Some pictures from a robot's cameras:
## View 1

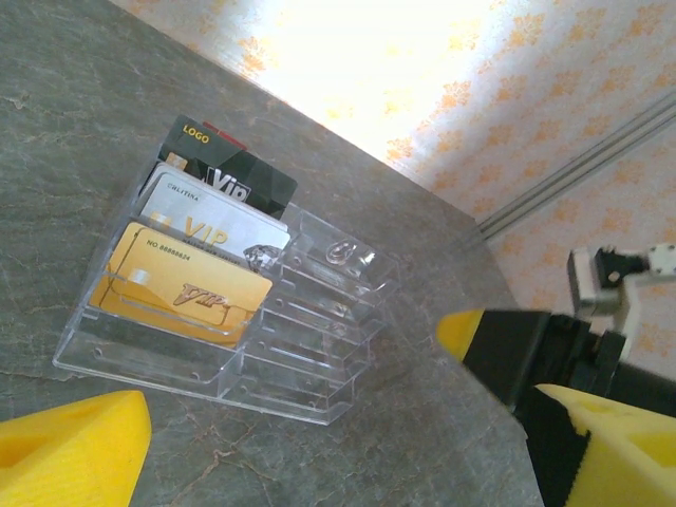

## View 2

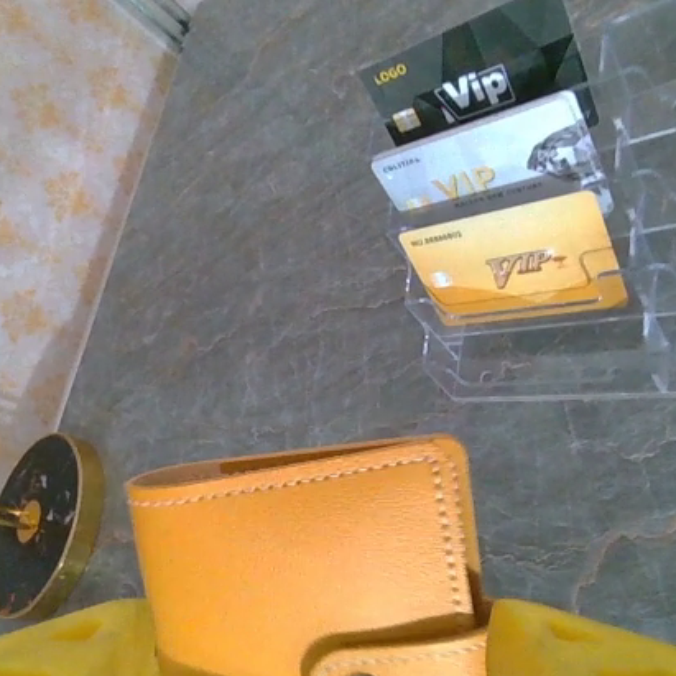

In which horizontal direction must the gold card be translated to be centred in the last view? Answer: left
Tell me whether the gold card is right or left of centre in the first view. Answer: left
